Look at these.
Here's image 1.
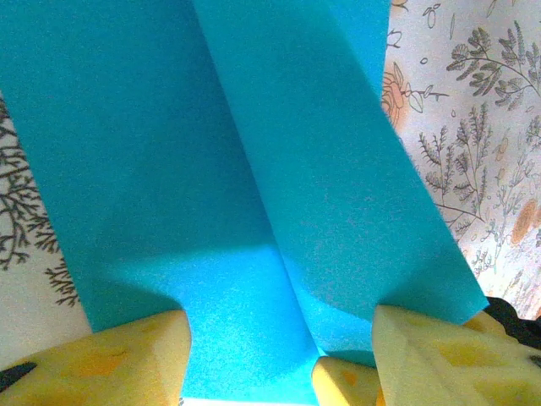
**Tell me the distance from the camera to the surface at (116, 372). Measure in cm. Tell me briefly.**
About 6.1 centimetres from the camera.

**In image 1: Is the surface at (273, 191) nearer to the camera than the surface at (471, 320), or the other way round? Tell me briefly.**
Pretty sure it's the surface at (273, 191).

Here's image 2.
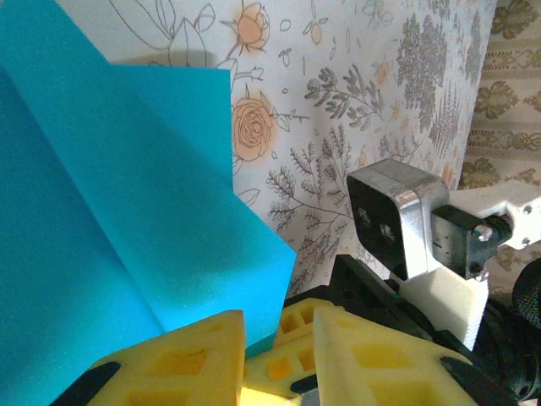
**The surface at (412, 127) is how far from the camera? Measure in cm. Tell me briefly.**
Approximately 31.5 centimetres.

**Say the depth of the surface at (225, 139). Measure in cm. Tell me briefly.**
The surface at (225, 139) sits about 12.6 centimetres away.

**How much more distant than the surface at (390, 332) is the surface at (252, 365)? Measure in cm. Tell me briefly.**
Around 5.8 centimetres, I think.

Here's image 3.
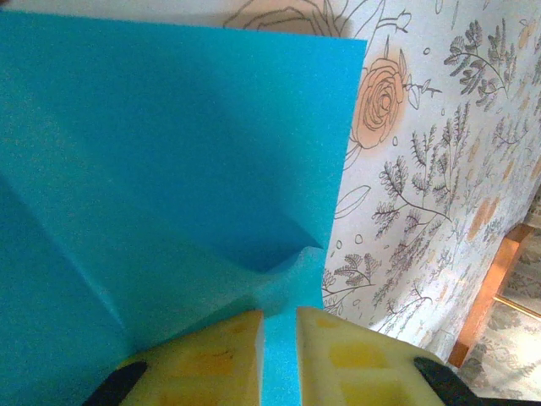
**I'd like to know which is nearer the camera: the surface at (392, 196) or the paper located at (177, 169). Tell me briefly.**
The nearer one is the paper located at (177, 169).

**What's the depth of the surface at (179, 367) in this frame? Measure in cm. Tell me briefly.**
The depth is 6.5 centimetres.

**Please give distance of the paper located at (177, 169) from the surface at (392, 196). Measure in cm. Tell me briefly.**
Somewhere around 9.5 centimetres.

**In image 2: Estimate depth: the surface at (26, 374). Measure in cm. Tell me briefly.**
Estimated at 8.8 centimetres.

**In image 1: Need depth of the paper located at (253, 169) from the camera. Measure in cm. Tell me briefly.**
I'd estimate 8.6 centimetres.

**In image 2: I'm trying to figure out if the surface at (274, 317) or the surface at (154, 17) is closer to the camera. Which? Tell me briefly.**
The surface at (154, 17), by the look of it.

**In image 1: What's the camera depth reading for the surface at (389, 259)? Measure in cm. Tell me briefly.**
It's 8.5 centimetres away.

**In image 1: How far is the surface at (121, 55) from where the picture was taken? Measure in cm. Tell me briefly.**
Looks like 6.4 centimetres.

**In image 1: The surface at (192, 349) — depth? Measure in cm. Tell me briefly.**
The surface at (192, 349) sits about 9.5 centimetres away.

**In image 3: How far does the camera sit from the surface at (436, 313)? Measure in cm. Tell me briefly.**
Its depth is about 28.9 centimetres.

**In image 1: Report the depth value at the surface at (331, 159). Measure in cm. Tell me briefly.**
7.8 centimetres, roughly.

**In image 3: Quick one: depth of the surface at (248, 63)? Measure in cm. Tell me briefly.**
Roughly 5.8 centimetres from the viewpoint.

